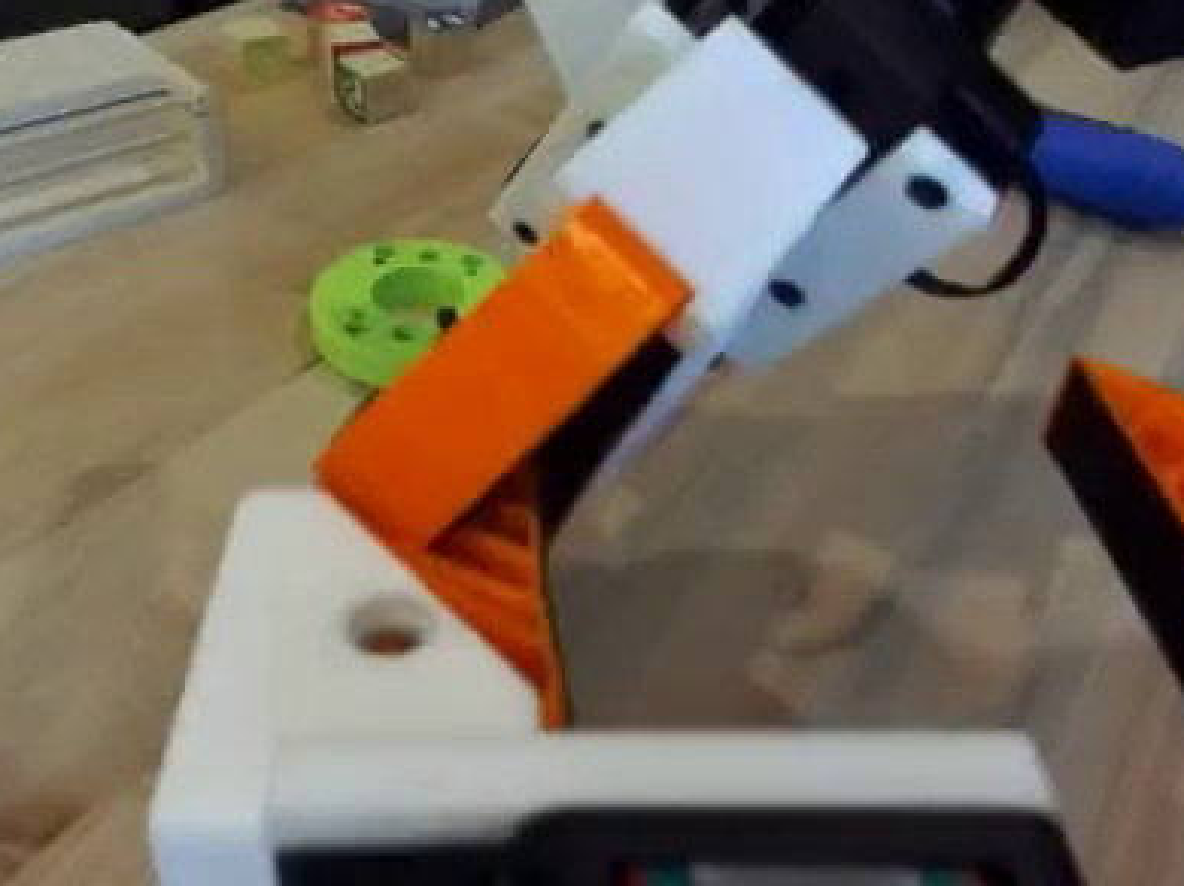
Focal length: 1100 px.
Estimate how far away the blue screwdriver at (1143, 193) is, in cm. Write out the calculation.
True size ≈ 4.5 cm
Endpoints: (1132, 228), (1161, 142)
Size in the image = √((1161 - 1132)² + (228 - 142)²) = 91 px
Depth = focal length · true size / size in the image = 1100 · 4.5 / 91 = 54.4 cm
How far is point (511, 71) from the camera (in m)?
0.687
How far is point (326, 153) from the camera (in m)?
0.589
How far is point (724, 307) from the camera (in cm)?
15.3
